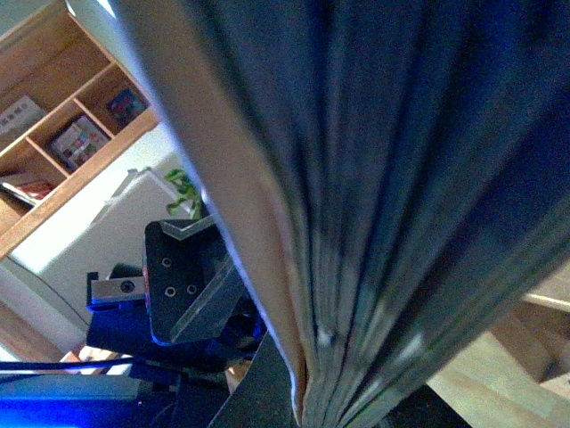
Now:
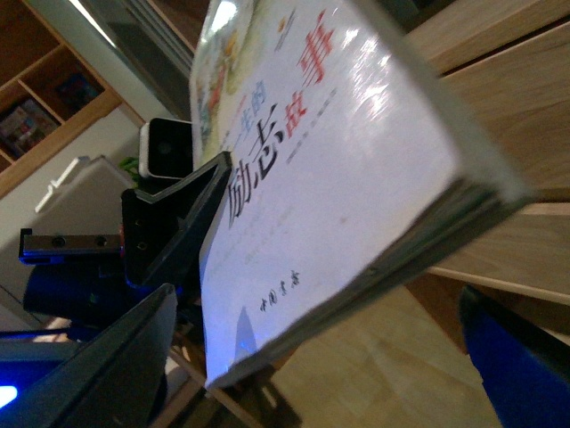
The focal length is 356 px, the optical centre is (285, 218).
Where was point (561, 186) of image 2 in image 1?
out of view
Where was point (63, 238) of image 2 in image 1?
[132, 282]
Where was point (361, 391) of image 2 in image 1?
hidden
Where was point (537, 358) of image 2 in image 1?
on the gripper
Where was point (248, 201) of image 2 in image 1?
moved
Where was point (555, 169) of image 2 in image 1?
out of view
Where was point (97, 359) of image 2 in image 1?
on the gripper
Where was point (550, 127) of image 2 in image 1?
out of view
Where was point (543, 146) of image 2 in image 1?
out of view
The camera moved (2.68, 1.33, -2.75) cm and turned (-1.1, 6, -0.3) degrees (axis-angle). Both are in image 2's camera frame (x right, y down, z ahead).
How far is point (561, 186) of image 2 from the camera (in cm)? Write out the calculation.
Same point in image 1: out of view, so can't triangulate
Estimated depth ≈ 30.6 cm
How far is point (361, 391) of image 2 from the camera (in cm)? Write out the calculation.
Same point in image 1: hidden, so can't triangulate
Estimated depth ≈ 100.0 cm
